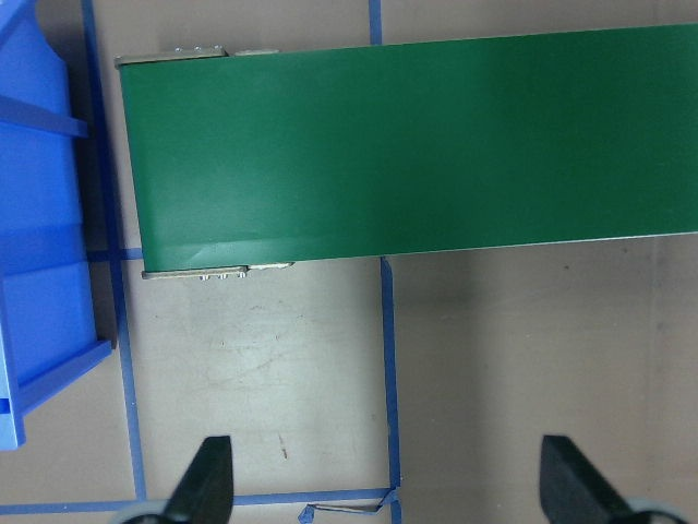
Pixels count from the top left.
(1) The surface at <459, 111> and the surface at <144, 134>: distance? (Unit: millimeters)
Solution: Close to 234 millimeters.
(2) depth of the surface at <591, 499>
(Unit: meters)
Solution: The surface at <591, 499> sits about 0.111 meters away.
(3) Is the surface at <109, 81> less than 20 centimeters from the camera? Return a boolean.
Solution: false
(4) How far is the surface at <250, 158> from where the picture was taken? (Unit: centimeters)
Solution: The surface at <250, 158> sits about 38.0 centimeters away.
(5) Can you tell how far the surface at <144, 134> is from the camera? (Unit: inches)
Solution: 14.8 inches or so.
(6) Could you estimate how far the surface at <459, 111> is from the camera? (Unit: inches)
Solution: 14.9 inches or so.
